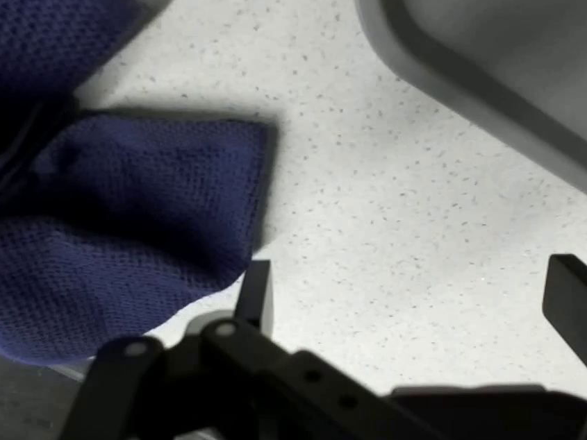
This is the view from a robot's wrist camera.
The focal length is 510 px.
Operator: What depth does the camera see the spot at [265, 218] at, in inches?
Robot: approximately 12.0 in
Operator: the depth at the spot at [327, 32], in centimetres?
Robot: approximately 23.7 cm
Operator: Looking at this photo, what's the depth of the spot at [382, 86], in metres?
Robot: approximately 0.251 m
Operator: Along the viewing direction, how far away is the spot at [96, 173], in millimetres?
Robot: approximately 272 mm
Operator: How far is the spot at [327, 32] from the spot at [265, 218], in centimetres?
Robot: approximately 11.5 cm
